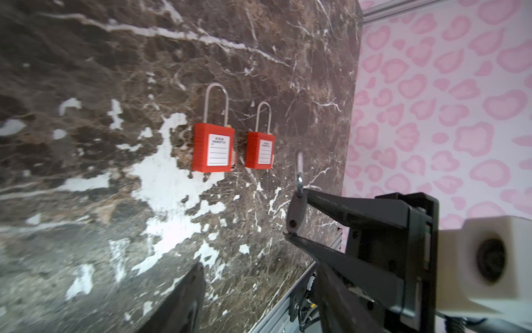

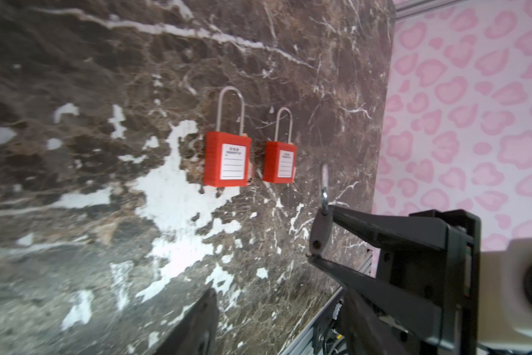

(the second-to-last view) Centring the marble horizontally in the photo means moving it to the right.
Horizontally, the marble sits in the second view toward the left.
